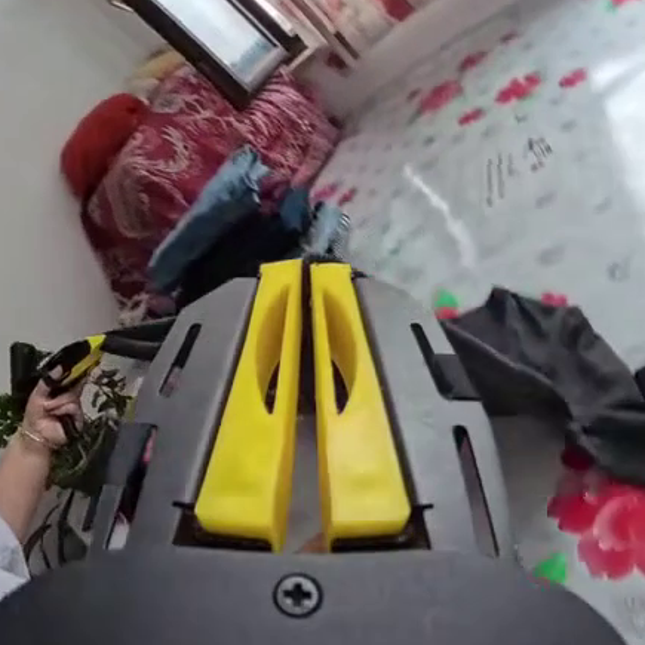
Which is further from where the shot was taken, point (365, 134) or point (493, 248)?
point (365, 134)

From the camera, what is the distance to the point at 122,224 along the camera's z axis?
123.4 cm

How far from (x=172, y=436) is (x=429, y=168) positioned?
1004mm

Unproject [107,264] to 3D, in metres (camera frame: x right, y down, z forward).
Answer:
(-0.792, -0.202, 1.398)

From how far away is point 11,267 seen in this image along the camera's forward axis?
45.51 inches

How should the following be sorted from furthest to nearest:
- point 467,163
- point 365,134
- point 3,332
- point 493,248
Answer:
point 365,134, point 3,332, point 467,163, point 493,248

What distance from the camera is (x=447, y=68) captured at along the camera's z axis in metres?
1.243

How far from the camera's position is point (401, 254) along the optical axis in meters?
0.817

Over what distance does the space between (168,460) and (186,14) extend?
1.908 metres

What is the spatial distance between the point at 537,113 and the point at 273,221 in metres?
0.611

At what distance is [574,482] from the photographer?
0.356 metres

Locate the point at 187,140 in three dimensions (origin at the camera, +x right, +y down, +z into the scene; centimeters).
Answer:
(-42.4, -57.3, 119.0)

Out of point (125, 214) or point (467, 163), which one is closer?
point (467, 163)

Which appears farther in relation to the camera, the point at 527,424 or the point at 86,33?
the point at 86,33

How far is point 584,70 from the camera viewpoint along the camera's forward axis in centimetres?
71.3

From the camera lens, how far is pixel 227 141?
1273 millimetres

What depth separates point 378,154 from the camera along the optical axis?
3.964ft

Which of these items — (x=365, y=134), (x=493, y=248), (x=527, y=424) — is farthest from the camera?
(x=365, y=134)

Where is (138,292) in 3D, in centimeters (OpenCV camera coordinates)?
(-66.0, -9.8, 140.3)

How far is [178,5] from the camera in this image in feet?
4.421

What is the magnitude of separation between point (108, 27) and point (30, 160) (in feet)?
2.761

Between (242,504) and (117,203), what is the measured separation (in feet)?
4.464

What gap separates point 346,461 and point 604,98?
893mm
